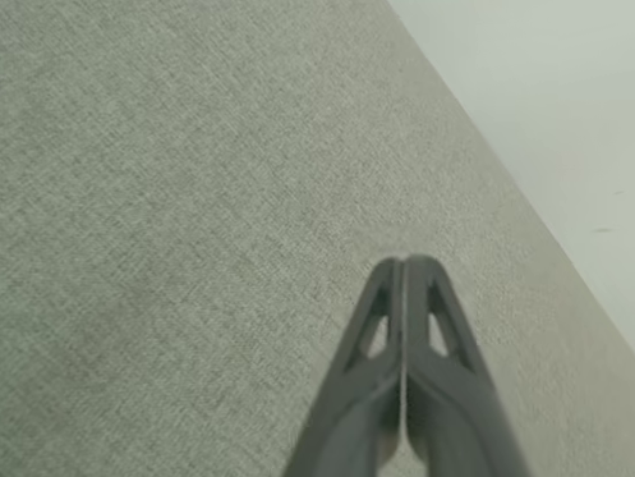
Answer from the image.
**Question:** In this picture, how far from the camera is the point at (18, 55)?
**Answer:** 7.7 in or so.

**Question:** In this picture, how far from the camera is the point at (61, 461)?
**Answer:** 6.1 in or so.

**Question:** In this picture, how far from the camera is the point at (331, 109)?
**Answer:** 12.9 in or so.

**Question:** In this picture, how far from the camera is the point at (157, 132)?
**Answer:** 8.8 in or so.

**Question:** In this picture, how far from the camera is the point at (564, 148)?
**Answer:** 23.2 in or so.

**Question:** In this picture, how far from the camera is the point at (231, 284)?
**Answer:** 8.4 in or so.

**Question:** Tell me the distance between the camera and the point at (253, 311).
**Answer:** Its depth is about 8.5 in.

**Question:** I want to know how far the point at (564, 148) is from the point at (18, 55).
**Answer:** It's about 20.3 in.

